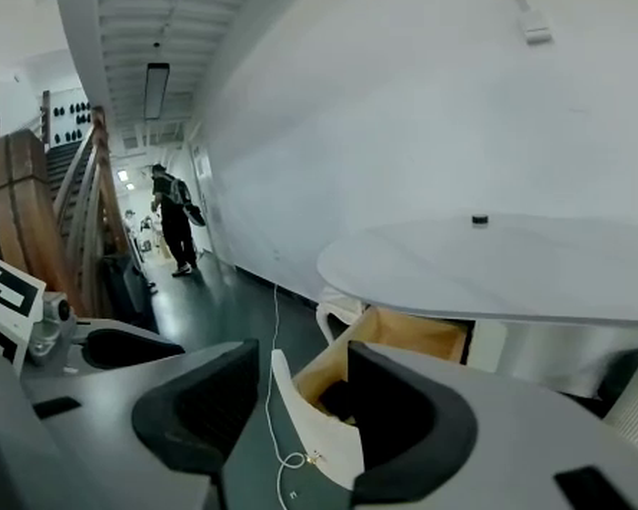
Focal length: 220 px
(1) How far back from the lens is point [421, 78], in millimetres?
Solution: 615 mm
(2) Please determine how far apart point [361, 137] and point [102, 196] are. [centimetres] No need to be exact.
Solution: 267 cm
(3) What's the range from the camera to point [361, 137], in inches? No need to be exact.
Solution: 35 in
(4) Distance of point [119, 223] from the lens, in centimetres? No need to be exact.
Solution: 184 cm
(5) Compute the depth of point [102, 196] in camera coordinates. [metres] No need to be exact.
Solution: 1.65 m
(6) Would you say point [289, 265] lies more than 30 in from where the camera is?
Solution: Yes
